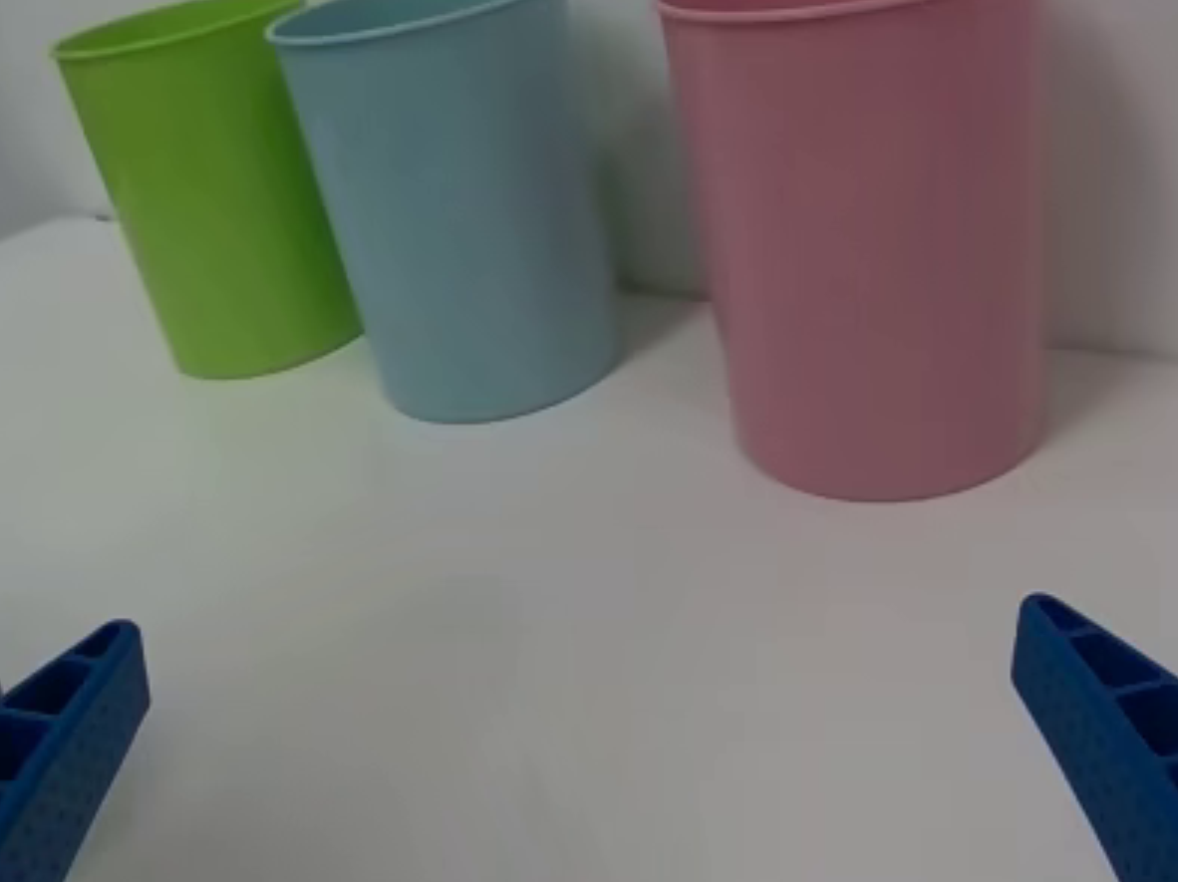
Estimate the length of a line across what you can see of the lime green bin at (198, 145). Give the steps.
Real size: about 26.4 cm
Edge pixels: (175, 3), (249, 376)
Size in pixels = sqrt((249 - 175)^2 + (376 - 3)^2) = 380 px
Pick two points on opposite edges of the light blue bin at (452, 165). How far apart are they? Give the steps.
Real size: about 14.2 cm
Edge pixels: (332, 218), (591, 176)
Size in pixels = sqrt((591 - 332)^2 + (218 - 176)^2) = 262 px
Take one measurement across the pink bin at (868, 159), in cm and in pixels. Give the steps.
Real size: about 14.0 cm
Edge pixels: (703, 238), (1038, 196)
Size in pixels = sqrt((1038 - 703)^2 + (238 - 196)^2) = 338 px
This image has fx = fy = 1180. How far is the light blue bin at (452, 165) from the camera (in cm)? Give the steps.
Distance from the camera = focal length * real size / size in pixels = 1180 * 14.2 / 262 = 64.0 cm
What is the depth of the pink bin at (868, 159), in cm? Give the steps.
Distance from the camera = focal length * real size / size in pixels = 1180 * 14.0 / 338 = 48.9 cm
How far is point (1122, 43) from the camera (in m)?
0.532
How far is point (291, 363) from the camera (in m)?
0.763
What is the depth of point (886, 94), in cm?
43.8
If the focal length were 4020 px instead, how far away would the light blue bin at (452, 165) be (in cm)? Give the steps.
Distance from the camera = focal length * real size / size in pixels = 4020 * 14.2 / 262 = 217.9 cm
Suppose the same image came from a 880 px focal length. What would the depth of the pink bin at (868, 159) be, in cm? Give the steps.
Distance from the camera = focal length * real size / size in pixels = 880 * 14.0 / 338 = 36.4 cm
